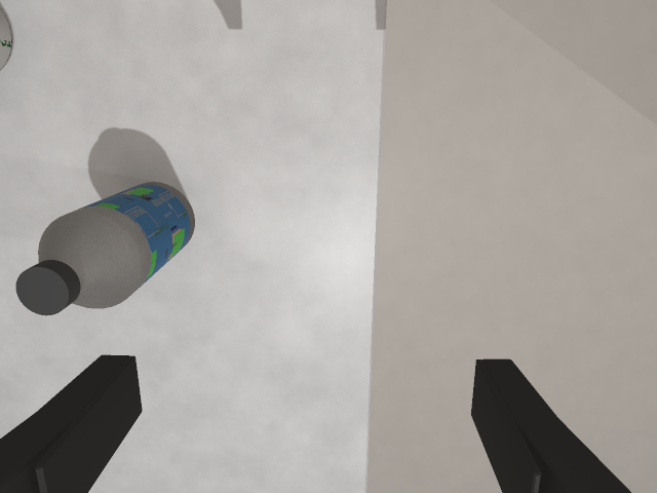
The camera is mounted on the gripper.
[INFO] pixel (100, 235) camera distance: 0.315 meters
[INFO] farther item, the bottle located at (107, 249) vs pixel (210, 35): pixel (210, 35)
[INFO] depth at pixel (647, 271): 1.145 meters
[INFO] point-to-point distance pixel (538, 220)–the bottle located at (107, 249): 1.025 meters
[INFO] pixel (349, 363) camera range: 0.490 meters
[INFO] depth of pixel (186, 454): 0.527 meters
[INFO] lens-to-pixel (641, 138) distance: 1.057 meters
